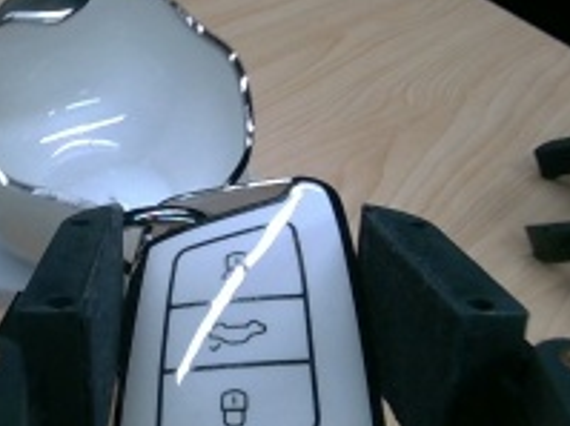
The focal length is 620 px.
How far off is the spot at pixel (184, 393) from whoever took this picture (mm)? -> about 82 mm
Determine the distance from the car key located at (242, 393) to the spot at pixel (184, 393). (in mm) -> about 8 mm
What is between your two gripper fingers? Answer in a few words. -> A car key fob
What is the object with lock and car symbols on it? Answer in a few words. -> A car key fob
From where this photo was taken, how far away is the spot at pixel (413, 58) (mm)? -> about 486 mm
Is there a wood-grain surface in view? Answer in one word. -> Yes
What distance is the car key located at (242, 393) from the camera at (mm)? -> about 82 mm
